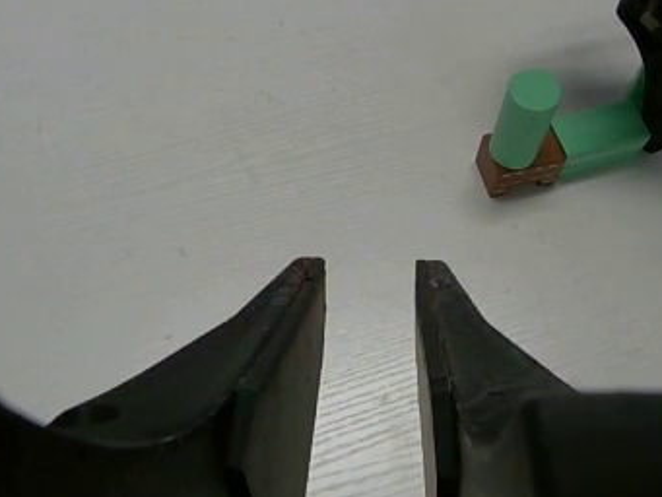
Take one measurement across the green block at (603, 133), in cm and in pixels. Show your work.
True size ≈ 4.1 cm
Opposite edges: (591, 109), (619, 164)
Apparent size = √((619 - 591)² + (164 - 109)²) = 62 px
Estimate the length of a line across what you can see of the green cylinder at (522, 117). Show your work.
True size ≈ 2.9 cm
Opposite edges: (499, 110), (549, 126)
Apparent size = √((549 - 499)² + (126 - 110)²) = 52 px
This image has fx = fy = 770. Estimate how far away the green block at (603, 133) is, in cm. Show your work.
Distance from the camera = focal length · true size / apparent size = 770 · 4.1 / 62 = 50.9 cm
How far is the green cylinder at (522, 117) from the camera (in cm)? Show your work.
Distance from the camera = focal length · true size / apparent size = 770 · 2.9 / 52 = 42.9 cm
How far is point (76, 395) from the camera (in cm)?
40.0
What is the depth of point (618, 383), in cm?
42.4
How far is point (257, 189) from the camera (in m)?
0.471
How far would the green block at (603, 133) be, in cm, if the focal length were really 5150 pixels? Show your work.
Distance from the camera = focal length · true size / apparent size = 5150 · 4.1 / 62 = 340.6 cm
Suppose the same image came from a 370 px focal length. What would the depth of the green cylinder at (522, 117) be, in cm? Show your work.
Distance from the camera = focal length · true size / apparent size = 370 · 2.9 / 52 = 20.6 cm
